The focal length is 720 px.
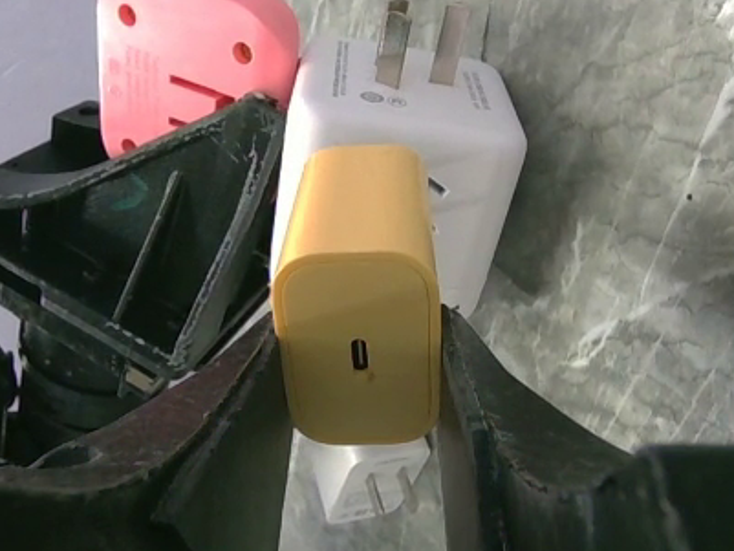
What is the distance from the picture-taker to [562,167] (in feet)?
0.596

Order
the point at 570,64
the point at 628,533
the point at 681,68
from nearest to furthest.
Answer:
the point at 628,533 → the point at 681,68 → the point at 570,64

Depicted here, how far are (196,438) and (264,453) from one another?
0.036 meters

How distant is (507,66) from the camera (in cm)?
20.1

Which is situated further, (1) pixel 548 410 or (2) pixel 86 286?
(2) pixel 86 286

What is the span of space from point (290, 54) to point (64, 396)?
0.522 feet

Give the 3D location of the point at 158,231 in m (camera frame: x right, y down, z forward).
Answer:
(-0.059, -0.013, 0.205)

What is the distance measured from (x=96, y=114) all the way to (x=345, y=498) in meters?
0.170

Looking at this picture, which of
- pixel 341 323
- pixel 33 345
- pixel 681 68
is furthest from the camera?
pixel 33 345

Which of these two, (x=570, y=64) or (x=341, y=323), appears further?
(x=570, y=64)

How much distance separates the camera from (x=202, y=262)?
0.209 metres

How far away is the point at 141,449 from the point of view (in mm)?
78

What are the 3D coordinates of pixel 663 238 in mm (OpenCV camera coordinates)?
(63, -8, 151)

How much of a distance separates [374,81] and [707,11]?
7.8 centimetres

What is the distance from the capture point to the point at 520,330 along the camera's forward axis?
205mm

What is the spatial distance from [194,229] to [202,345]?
34 millimetres

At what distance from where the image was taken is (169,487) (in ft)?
0.239

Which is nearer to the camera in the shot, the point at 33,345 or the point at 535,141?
the point at 535,141

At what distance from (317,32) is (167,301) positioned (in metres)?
0.193

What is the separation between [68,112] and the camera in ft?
0.874

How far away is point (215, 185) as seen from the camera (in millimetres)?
195

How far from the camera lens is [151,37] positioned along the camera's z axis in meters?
0.189

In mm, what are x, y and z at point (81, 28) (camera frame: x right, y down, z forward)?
(-267, -231, 666)
